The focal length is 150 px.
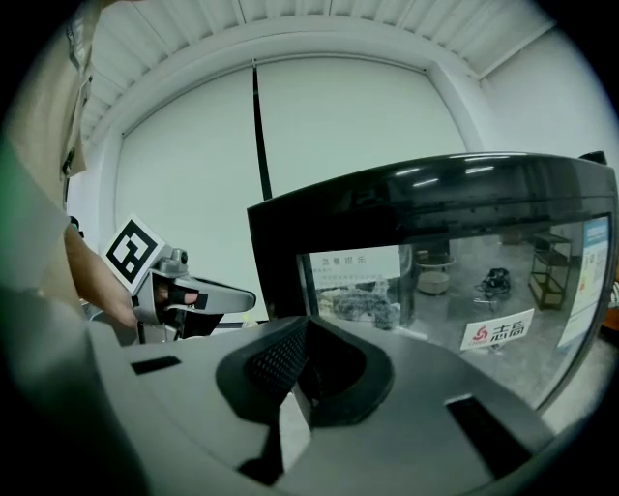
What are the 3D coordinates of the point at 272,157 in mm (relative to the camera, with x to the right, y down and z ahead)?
(-248, -560, 842)

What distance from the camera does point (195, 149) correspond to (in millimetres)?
772

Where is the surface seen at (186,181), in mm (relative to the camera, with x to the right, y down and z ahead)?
(-873, -441, 792)

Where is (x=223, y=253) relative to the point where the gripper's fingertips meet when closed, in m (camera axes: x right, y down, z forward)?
(-0.540, 0.002, 0.733)

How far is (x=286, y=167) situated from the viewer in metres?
0.85

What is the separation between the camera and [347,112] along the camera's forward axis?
0.80 m

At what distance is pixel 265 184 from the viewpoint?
0.84 metres

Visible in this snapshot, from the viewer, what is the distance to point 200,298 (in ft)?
0.47

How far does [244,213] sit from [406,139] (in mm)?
1229

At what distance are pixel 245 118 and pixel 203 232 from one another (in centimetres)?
81.9

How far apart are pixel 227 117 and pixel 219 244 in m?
0.90

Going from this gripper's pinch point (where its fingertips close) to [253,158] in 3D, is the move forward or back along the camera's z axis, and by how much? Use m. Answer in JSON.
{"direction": "forward", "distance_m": 0.687}

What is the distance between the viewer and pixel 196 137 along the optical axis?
0.76 metres

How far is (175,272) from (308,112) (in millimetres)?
1162

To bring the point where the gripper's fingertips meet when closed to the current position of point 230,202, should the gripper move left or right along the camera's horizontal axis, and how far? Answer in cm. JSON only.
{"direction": "left", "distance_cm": 48.5}

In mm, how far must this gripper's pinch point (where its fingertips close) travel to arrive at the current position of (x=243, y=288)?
894

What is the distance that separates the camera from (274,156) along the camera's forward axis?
2.762 feet

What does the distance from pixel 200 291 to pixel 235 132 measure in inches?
42.88

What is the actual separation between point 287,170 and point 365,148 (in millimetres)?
529

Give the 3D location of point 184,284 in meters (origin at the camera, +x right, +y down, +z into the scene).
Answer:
(-0.145, 0.046, 0.134)

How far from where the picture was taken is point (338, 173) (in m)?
0.85

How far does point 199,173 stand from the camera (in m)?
0.79
